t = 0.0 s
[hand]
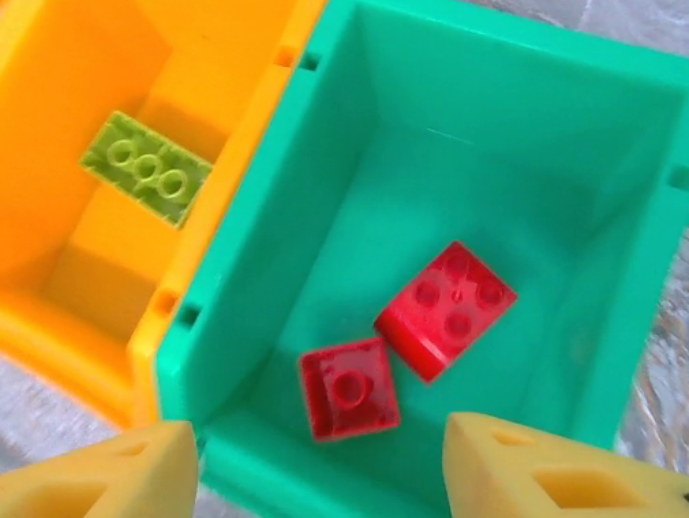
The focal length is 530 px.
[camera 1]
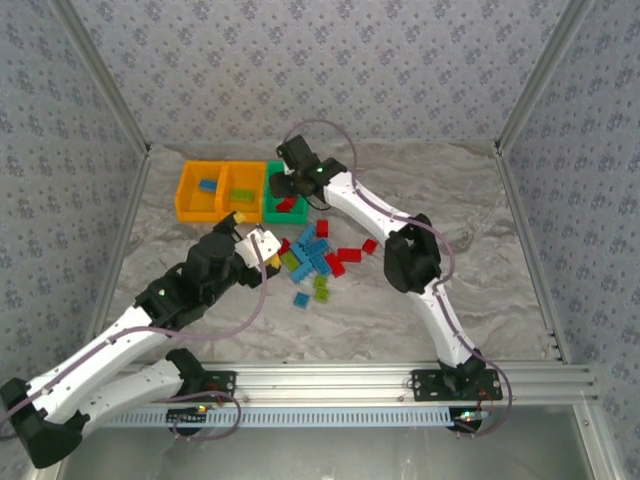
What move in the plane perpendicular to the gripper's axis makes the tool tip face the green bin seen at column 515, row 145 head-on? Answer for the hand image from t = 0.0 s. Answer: Right by 7.7 cm, then up by 1.7 cm
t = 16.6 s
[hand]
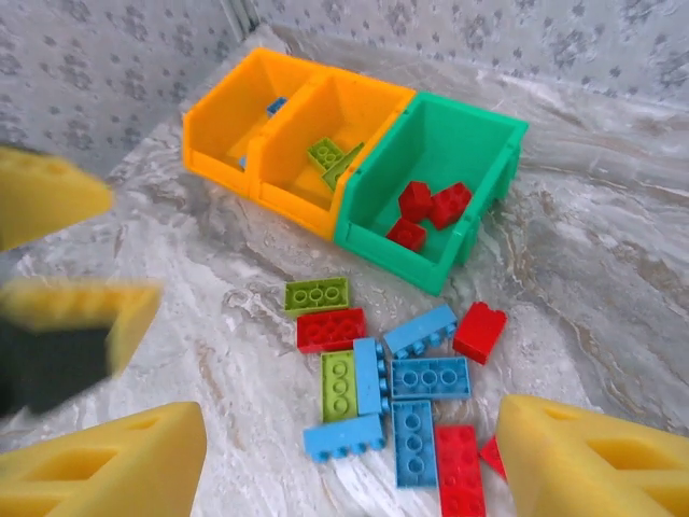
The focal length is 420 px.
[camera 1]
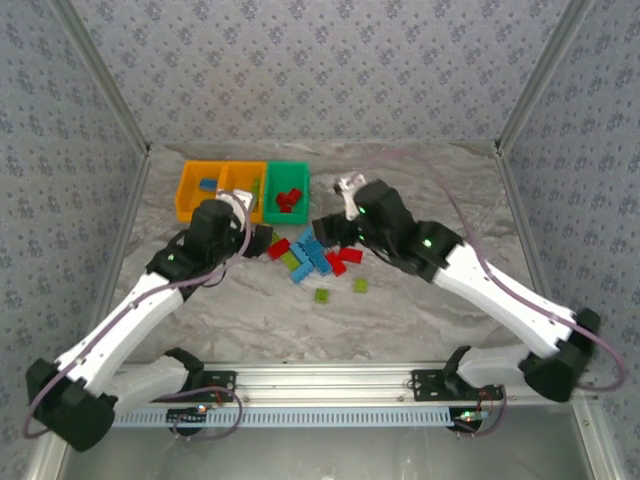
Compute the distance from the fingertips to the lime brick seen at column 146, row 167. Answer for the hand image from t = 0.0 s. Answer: About 18.6 cm
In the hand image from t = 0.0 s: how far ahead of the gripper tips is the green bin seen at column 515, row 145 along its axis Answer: About 13.1 cm
